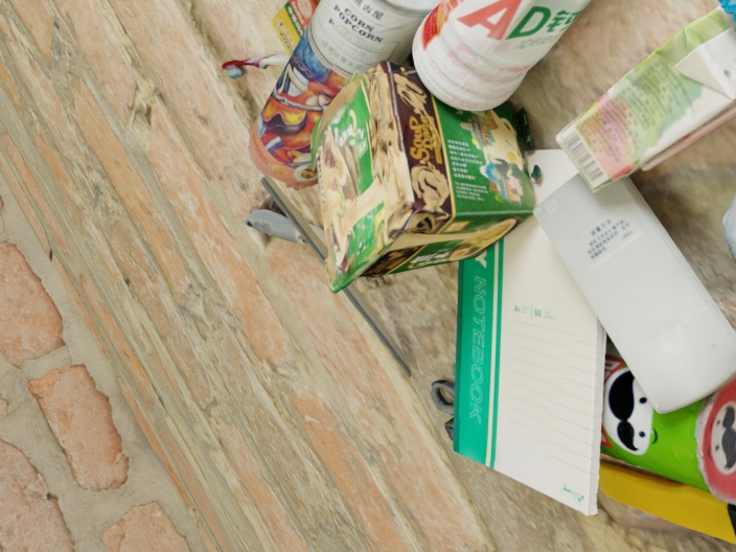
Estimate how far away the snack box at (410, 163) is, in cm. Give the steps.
Opposite edges: (388, 62), (388, 274)
Real size ≈ 13.4 cm
Apparent size = 274 − 62 = 212 px
Focal length ≈ 960 px
Depth = focal length × real size ÷ apparent size = 960 × 13.4 ÷ 212 = 60.7 cm
